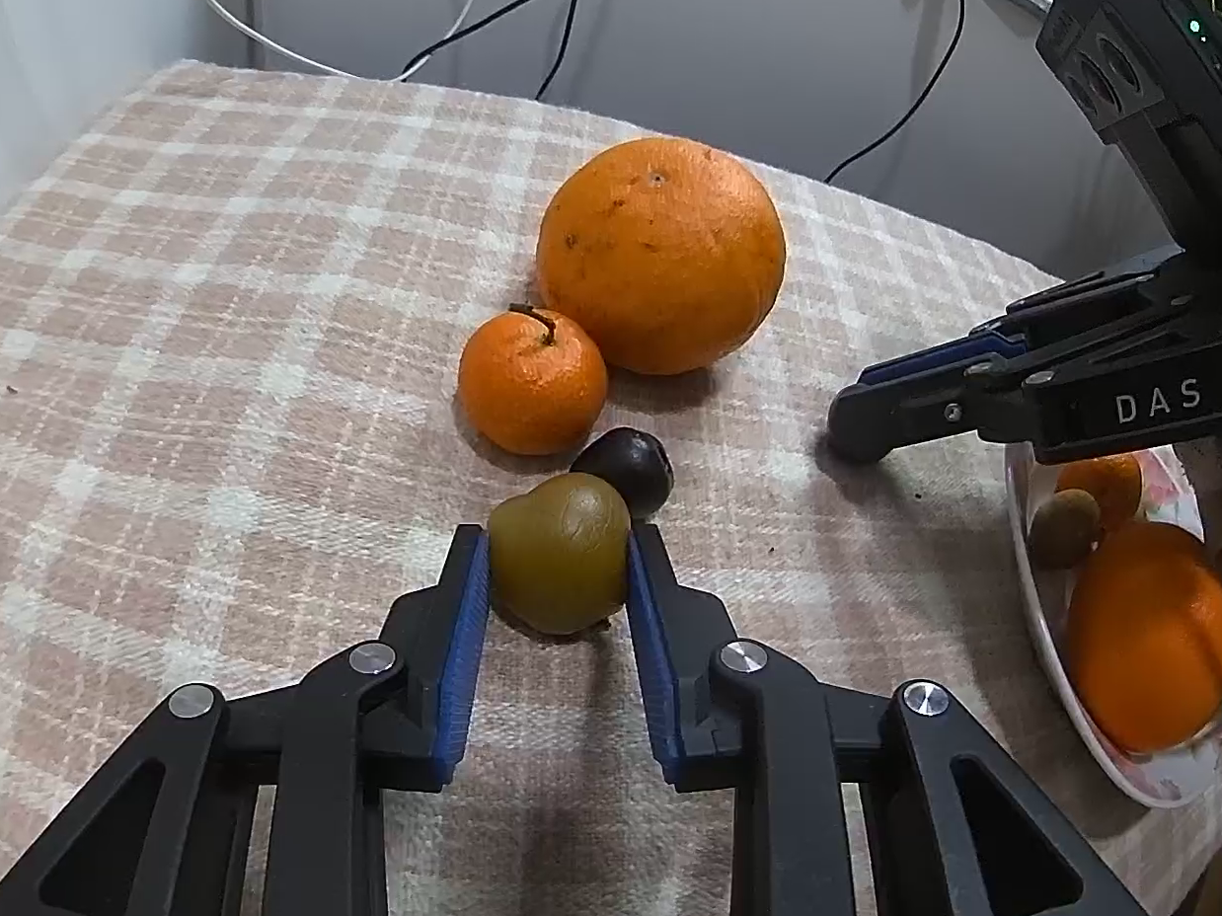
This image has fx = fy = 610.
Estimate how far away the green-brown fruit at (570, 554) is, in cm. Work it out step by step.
Actual size ≈ 2.7 cm
Opposite edges: (490, 554), (626, 554)
Size in pixels = 626 - 490 = 136 px
Depth = focal length · actual size / size in pixels = 610 · 2.7 / 136 = 12.1 cm
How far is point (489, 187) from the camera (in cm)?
22.7
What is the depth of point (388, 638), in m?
0.09
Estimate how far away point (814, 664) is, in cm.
12.9
